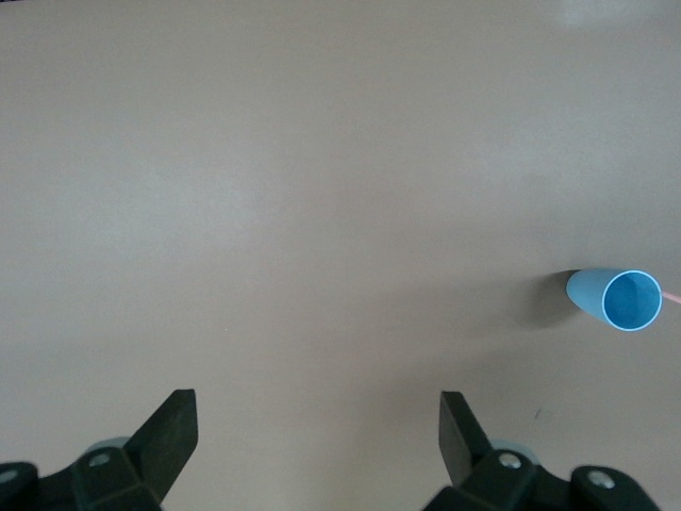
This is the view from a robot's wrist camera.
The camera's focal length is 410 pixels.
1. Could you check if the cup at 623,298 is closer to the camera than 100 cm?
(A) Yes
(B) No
A
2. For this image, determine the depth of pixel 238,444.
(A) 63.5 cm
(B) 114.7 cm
A
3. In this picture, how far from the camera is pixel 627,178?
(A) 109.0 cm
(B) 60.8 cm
B
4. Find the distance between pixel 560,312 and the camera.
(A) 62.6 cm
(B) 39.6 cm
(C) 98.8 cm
A
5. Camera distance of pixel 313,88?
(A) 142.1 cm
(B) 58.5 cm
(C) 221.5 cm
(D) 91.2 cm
B
